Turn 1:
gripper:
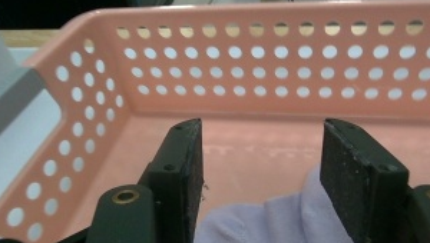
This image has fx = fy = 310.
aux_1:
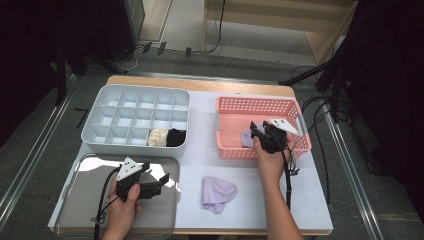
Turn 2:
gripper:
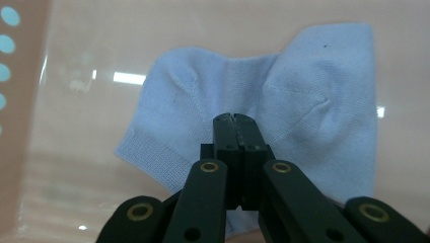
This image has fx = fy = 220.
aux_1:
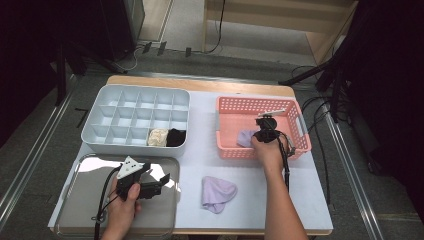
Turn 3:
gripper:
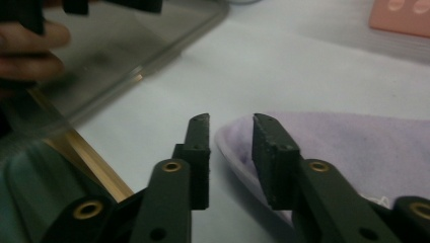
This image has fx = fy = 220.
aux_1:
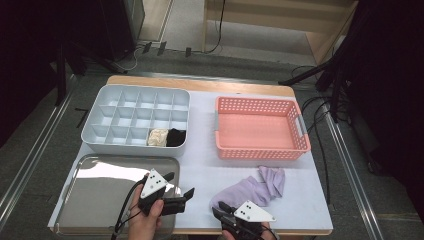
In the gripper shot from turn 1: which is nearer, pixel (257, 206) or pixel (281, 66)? Pixel (257, 206).
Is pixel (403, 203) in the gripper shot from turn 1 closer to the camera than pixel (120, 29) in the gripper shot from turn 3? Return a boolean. True
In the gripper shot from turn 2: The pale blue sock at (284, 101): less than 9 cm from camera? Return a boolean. False
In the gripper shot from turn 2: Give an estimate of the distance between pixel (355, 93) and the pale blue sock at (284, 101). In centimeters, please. 3.3 cm.
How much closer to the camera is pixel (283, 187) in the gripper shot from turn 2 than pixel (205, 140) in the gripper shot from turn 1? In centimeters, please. 16.1 cm.
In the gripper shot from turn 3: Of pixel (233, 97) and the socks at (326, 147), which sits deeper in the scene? Pixel (233, 97).
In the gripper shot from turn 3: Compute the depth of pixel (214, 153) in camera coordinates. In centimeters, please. 12.0 cm.
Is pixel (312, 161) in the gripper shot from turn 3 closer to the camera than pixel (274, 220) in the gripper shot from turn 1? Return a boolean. True
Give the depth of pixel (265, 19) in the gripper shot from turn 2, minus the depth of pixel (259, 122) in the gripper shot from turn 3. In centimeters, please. 3.5 cm.
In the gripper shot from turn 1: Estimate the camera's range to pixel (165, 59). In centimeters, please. 22.0 cm.
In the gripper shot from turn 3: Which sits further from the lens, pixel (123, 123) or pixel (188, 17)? Pixel (188, 17).
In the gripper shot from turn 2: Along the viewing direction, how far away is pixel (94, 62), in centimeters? 14.5 cm.
